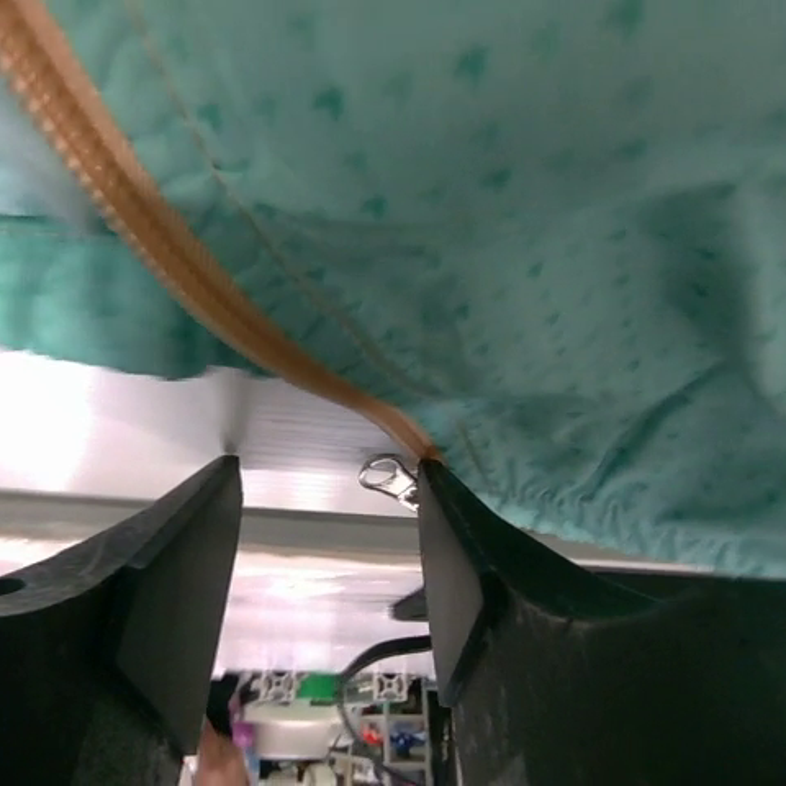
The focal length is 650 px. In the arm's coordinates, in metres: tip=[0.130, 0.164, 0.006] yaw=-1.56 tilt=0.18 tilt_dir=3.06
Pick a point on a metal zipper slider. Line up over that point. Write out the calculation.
Metal zipper slider: at (387, 475)
Where the gripper would land: (327, 456)
Error right in the image ~ 0.015 m
Error up in the image ~ -0.008 m
Image right, in the arm's axes = (cos(yaw), sin(yaw)) = (cos(-1.56), sin(-1.56)) = (0.011, -1.000)
Image up, in the arm's axes = (-sin(yaw), cos(yaw)) = (1.000, 0.011)
Move = error right * image right + error up * image up = 0.015 * (0.011, -1.000) + (-0.008) * (1.000, 0.011) = (-0.008, -0.015) m
Goal = tip + move = (0.130, 0.164) + (-0.008, -0.015) = (0.122, 0.149) m
Length of the move = sqrt((-0.008)**2 + (-0.015)**2) = 0.017 m
Already lined up (within 0.02 m)? 0.017 < 0.02, so yes
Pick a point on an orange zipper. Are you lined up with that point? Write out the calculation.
Orange zipper: at (18, 31)
Where the gripper would land: (327, 456)
Error right in the image ~ -0.026 m
Error up in the image ~ 0.103 m
Image right, in the arm's axes = (cos(yaw), sin(yaw)) = (cos(-1.56), sin(-1.56)) = (0.011, -1.000)
Image up, in the arm's axes = (-sin(yaw), cos(yaw)) = (1.000, 0.011)
Move = error right * image right + error up * image up = -0.026 * (0.011, -1.000) + 0.103 * (1.000, 0.011) = (0.103, 0.027) m
Goal = tip + move = (0.130, 0.164) + (0.103, 0.027) = (0.233, 0.191) m
Length of the move = sqrt(0.103**2 + 0.027**2) = 0.106 m
Lined up (within 0.02 m)? 0.106 >= 0.02, so no
